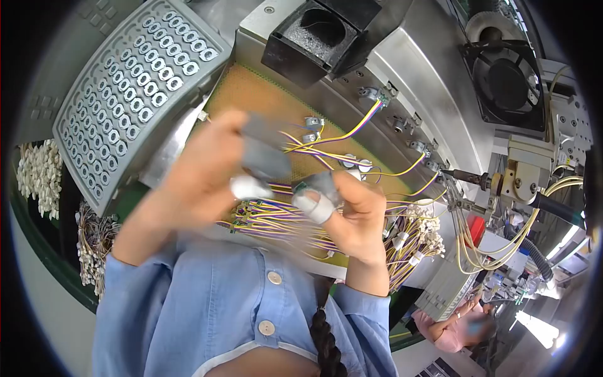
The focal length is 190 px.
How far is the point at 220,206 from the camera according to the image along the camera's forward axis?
141mm

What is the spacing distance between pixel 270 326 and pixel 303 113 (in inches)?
11.61

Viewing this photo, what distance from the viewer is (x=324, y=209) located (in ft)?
0.491

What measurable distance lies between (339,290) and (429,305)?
82.7 centimetres

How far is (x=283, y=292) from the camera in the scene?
0.642 ft

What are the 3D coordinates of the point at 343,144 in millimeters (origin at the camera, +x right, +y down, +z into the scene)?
(67, -89, 331)

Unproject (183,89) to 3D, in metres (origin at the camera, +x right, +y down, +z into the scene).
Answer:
(-0.189, -0.163, 0.220)

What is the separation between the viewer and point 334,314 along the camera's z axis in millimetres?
215

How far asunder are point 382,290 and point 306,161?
0.258 metres

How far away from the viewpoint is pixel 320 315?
0.198 meters

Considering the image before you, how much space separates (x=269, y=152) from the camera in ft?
0.370

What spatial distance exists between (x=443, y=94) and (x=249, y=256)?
0.971 feet

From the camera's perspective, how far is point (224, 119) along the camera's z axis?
12.0 cm

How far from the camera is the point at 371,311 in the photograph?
24.3 centimetres

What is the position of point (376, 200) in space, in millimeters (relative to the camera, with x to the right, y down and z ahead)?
(58, 5, 149)

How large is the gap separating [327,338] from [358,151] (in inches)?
12.00

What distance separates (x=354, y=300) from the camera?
0.849ft
